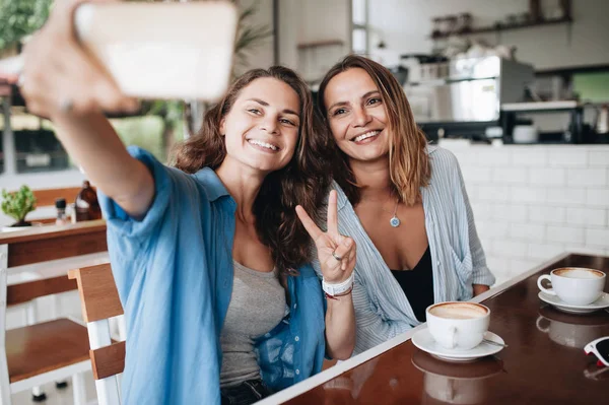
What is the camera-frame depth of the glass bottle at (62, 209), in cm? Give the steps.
Opposite edges: (61, 198), (62, 224)
Actual size parallel to the image plane ≈ 13.3 cm
Apparent size = √((62 - 61)² + (224 - 198)²) = 26 px
Focal length ≈ 560 px
Depth = focal length · actual size / apparent size = 560 · 13.3 / 26 = 286.5 cm
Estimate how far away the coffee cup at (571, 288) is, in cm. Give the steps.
Opposite edges: (536, 282), (603, 288)
Actual size parallel to the image plane ≈ 14.6 cm
Apparent size = √((603 - 536)² + (288 - 282)²) = 67 px
Depth = focal length · actual size / apparent size = 560 · 14.6 / 67 = 122.0 cm
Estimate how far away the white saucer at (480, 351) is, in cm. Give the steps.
Opposite edges: (411, 341), (507, 346)
Actual size parallel to the image plane ≈ 16.8 cm
Apparent size = √((507 - 411)² + (346 - 341)²) = 96 px
Depth = focal length · actual size / apparent size = 560 · 16.8 / 96 = 98.0 cm
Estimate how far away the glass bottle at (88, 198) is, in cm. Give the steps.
Opposite edges: (85, 180), (89, 220)
Actual size parallel to the image plane ≈ 20.2 cm
Apparent size = √((89 - 85)² + (220 - 180)²) = 40 px
Depth = focal length · actual size / apparent size = 560 · 20.2 / 40 = 282.8 cm
